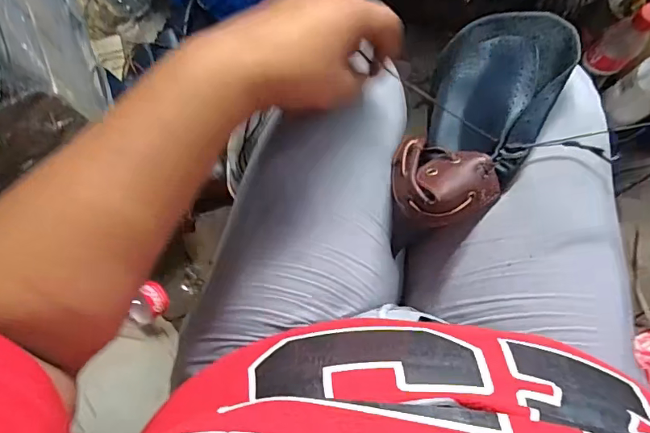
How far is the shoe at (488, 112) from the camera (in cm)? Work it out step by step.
Edges: (519, 11), (429, 178)
Physical span parallel to the image plane ≈ 13.9 cm
Apparent span = √((519 − 429)² + (178 − 11)²) = 190 px
Focal length ≈ 460 px
Depth = focal length × physical span / apparent span = 460 × 13.9 / 190 = 33.7 cm
